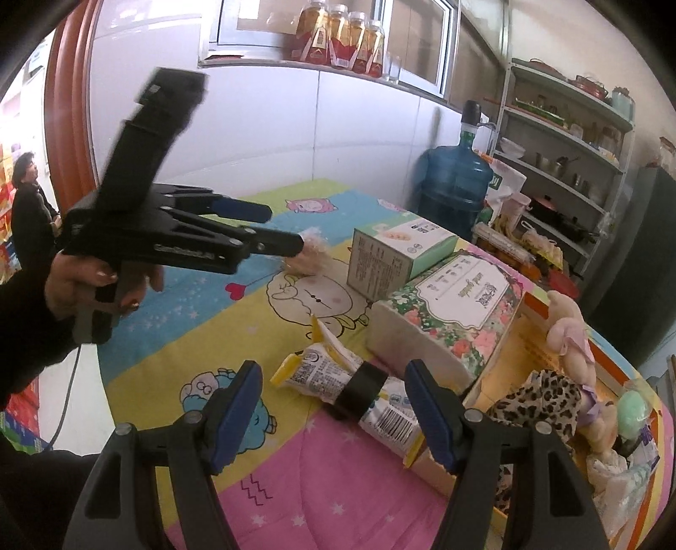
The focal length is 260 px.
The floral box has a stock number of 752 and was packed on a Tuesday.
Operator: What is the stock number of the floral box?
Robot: The stock number of the floral box is 752.
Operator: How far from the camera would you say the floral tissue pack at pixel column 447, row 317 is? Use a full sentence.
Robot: In camera coordinates, the floral tissue pack at pixel column 447, row 317 has a depth of 6.2 in.
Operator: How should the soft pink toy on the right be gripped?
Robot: Gently, around its body
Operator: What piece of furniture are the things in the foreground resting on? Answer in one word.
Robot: Table
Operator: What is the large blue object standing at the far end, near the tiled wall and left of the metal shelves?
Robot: It is a large blue water jug with a dark pump on top.
